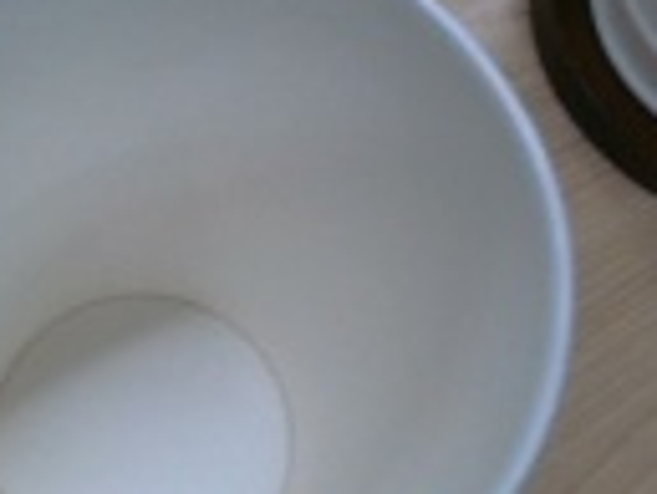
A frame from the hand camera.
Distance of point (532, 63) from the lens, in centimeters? about 27.7 centimeters
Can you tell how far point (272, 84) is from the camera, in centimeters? about 16.0 centimeters
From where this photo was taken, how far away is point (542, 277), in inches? about 5.3 inches
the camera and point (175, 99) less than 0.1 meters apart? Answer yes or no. no
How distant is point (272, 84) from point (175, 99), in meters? about 0.016 meters
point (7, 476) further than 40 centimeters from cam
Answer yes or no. no
